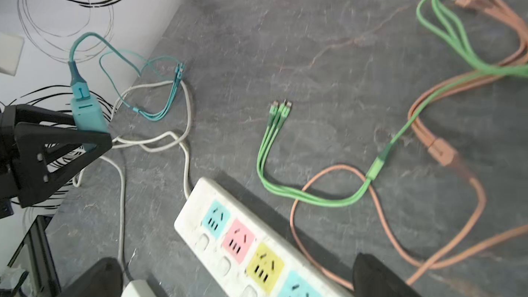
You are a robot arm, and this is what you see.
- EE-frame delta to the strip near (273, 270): Right by 4.0cm, down by 15.1cm, forward by 10.2cm
